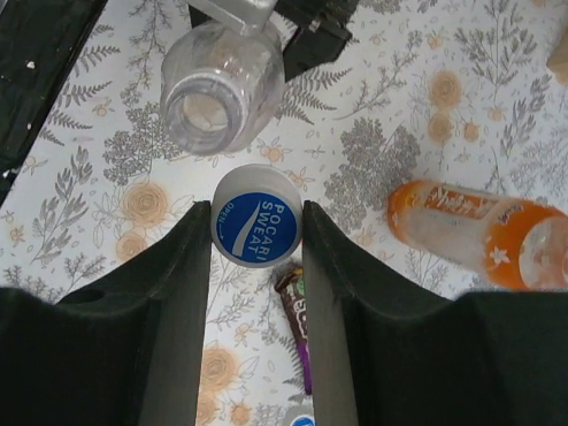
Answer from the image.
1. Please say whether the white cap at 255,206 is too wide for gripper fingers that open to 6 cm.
Nope
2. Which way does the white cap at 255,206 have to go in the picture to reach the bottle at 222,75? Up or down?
Up
